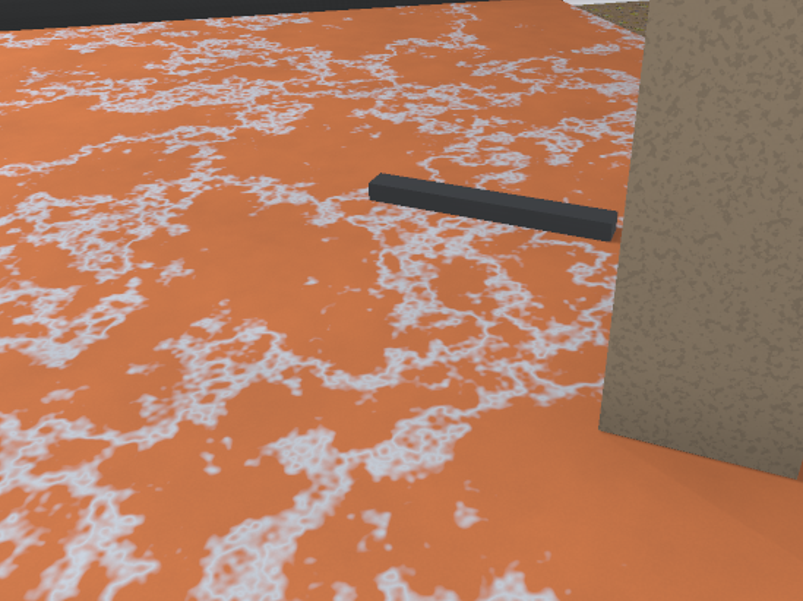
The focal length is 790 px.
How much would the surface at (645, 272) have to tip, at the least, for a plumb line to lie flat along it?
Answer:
0 degrees
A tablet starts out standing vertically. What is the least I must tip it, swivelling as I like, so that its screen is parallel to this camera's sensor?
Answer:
32 degrees
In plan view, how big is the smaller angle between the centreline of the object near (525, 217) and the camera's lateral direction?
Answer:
24 degrees
